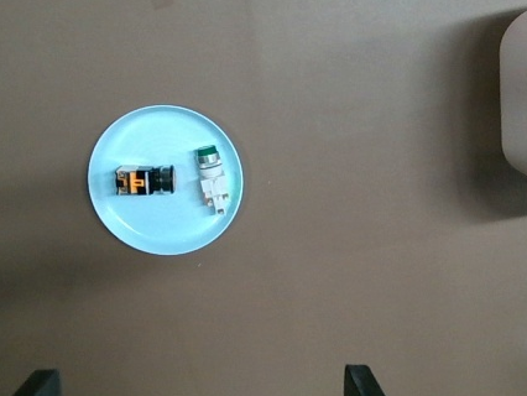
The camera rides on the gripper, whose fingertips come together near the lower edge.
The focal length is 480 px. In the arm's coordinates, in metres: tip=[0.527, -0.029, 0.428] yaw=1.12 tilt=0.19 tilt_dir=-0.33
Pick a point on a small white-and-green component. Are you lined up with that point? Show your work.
Small white-and-green component: pixel (214, 175)
Spot straight below the gripper: (218, 152)
Offset right in the picture ≈ -0.005 m
Offset up in the picture ≈ -0.024 m
Picture right, in the arm's axes = (cos(yaw), sin(yaw)) = (cos(1.12), sin(1.12)) = (0.436, 0.900)
Picture up, in the arm's axes = (-sin(yaw), cos(yaw)) = (-0.900, 0.436)
Move = offset right × picture right + offset up × picture up = -0.005 × (0.436, 0.900) + (-0.024) × (-0.900, 0.436) = (0.019, -0.015) m
New position = tip + move = (0.527, -0.029) + (0.019, -0.015) = (0.546, -0.044) m
Length of the move = √(0.019² + (-0.015)²) = 0.024 m
Lined up (within 0.02 m)? 0.024 ≥ 0.02, so no
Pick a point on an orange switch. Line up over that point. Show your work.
Orange switch: pixel (144, 180)
Spot straight below the gripper: (218, 152)
Offset right in the picture ≈ -0.088 m
Offset up in the picture ≈ -0.027 m
Picture right, in the arm's axes = (cos(yaw), sin(yaw)) = (cos(1.12), sin(1.12)) = (0.436, 0.900)
Picture up, in the arm's axes = (-sin(yaw), cos(yaw)) = (-0.900, 0.436)
Move = offset right × picture right + offset up × picture up = -0.088 × (0.436, 0.900) + (-0.027) × (-0.900, 0.436) = (-0.014, -0.091) m
New position = tip + move = (0.527, -0.029) + (-0.014, -0.091) = (0.513, -0.120) m
Length of the move = √((-0.014)² + (-0.091)²) = 0.092 m
Lined up to begin with (within 0.02 m)? 0.092 ≥ 0.02, so no
